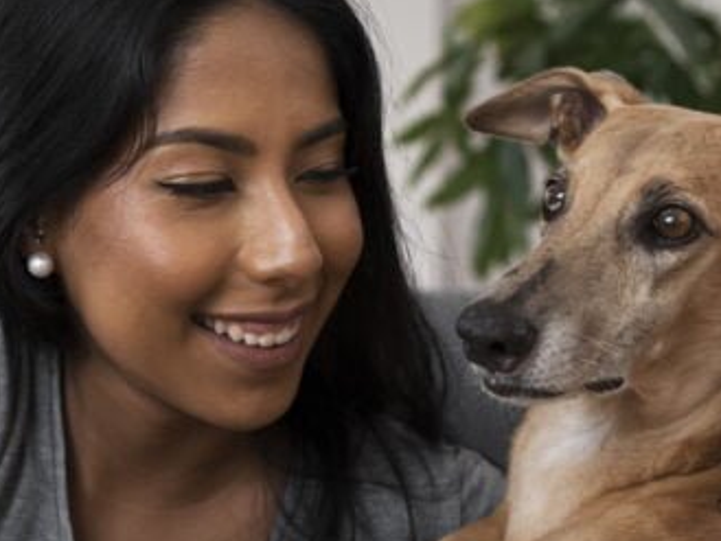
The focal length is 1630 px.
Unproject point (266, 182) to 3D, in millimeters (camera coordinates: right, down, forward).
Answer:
(-85, -79, 1478)

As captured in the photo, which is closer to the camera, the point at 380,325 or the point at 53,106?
the point at 53,106

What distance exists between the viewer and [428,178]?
6.20 m

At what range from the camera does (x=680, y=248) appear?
1.53 metres

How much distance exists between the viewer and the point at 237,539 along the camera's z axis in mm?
1742

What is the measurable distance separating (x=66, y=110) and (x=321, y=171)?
243 mm

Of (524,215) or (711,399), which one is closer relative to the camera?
(711,399)

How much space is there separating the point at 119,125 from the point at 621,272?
0.48m

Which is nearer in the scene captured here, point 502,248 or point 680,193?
point 680,193

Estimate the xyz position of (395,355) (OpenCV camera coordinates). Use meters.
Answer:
(0.04, 0.10, 1.87)

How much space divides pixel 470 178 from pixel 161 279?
8.08 ft

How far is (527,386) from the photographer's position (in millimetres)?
1436

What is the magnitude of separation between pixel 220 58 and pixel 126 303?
241 millimetres

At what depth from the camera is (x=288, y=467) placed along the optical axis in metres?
1.81

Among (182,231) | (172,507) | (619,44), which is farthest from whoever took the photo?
(619,44)

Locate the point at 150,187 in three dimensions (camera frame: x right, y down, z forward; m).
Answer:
(-0.19, -0.07, 1.48)

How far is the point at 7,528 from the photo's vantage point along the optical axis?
1559 mm

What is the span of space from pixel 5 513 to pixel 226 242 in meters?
0.35

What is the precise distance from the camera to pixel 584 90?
1744 millimetres

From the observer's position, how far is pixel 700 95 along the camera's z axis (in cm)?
354

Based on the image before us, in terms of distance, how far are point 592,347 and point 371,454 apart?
46 centimetres

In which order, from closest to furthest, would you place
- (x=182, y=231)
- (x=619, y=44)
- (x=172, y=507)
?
1. (x=182, y=231)
2. (x=172, y=507)
3. (x=619, y=44)

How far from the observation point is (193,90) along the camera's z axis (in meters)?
1.48
